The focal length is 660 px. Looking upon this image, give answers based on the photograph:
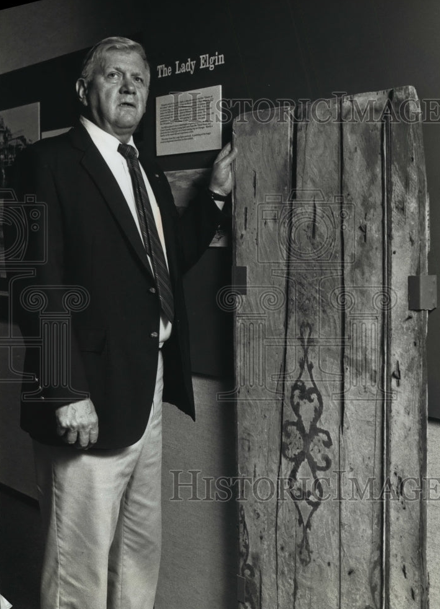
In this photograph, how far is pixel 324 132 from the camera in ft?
6.58

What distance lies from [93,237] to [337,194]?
0.77 m

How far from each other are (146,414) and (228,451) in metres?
0.30

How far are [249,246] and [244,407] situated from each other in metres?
0.53

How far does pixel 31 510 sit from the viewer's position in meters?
2.68

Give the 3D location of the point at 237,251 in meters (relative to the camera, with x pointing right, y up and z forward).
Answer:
(0.06, 0.17, 2.15)

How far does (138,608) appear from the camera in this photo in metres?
2.32

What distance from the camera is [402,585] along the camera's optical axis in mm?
1982

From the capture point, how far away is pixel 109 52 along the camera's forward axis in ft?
7.25

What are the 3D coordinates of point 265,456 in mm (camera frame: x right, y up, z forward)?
(149, -495, 2155)

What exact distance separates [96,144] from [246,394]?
954 mm

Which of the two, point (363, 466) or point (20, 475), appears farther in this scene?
point (20, 475)

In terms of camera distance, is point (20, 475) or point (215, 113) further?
point (20, 475)

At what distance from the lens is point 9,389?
101 inches

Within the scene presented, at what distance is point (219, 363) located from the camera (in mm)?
2227

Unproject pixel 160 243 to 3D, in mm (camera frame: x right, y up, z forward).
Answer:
(-198, 204, 2205)

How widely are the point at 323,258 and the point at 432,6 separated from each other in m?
0.77

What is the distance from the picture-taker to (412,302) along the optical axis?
6.28 feet

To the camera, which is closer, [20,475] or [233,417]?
[233,417]

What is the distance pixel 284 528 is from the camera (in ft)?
7.02

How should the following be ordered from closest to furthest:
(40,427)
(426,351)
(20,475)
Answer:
(426,351)
(40,427)
(20,475)

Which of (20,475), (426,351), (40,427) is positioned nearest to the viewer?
(426,351)

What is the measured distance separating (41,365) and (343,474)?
1.07 meters
